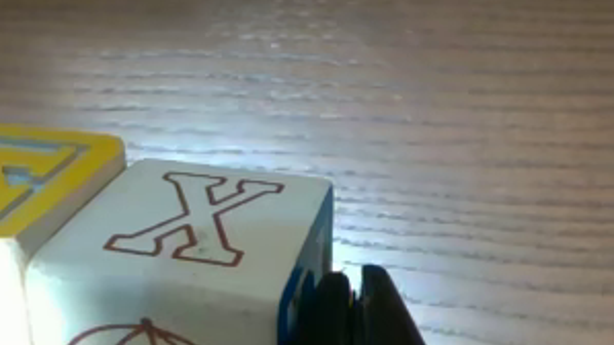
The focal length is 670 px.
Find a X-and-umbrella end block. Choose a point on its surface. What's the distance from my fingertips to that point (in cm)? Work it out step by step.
Where the fingertips would meet: at (333, 328), depth ≈ 9.5 cm
X-and-umbrella end block: at (198, 272), depth ≈ 8.1 cm
Ahead = object depth − fingertip depth = 8.1 − 9.5 = -1.4 cm
Right of the fingertips ≈ -1.6 cm
Down from the fingertips ≈ -1.2 cm
Distance = √(ahead² + right² + down²) = √((-1.4)² + (-1.6)² + (-1.2)²) = 2.4 cm
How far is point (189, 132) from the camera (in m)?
0.191
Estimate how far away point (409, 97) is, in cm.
18.6
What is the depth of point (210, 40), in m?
0.186
